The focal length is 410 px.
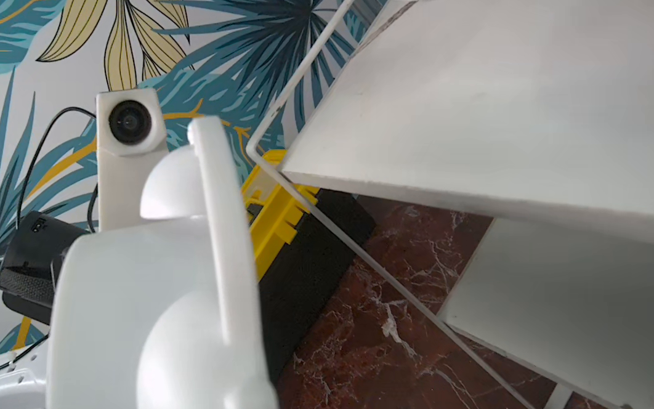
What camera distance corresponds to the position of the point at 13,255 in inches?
9.15

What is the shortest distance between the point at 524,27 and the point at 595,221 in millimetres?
84

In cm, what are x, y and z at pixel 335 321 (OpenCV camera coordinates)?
(0.6, 16.7, 66.2)

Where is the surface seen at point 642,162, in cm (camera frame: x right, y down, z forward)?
(6.9, -0.9, 11.5)

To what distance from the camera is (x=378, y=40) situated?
265 millimetres

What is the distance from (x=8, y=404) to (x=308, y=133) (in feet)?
1.066

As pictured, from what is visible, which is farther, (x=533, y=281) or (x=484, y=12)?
(x=533, y=281)

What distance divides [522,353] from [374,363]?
0.305 metres

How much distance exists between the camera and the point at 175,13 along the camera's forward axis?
0.666 meters

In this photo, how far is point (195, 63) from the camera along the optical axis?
0.696 m

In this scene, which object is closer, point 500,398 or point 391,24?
point 391,24

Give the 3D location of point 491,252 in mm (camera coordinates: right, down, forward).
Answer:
(115, 33, 349)

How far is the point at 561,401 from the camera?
42.6cm

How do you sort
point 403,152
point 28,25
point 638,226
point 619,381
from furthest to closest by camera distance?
point 28,25 > point 619,381 > point 403,152 > point 638,226

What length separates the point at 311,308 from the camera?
677 millimetres

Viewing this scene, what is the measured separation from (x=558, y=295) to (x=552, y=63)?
18.7cm

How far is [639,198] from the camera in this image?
0.364 ft

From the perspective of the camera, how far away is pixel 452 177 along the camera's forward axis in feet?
0.500

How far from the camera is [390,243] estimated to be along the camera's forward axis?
0.686 meters

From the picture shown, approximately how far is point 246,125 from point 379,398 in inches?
18.52

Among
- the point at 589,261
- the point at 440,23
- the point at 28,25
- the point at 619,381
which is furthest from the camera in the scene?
the point at 28,25

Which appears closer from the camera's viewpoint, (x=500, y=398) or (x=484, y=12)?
(x=484, y=12)

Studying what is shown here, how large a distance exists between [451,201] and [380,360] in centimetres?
45.4
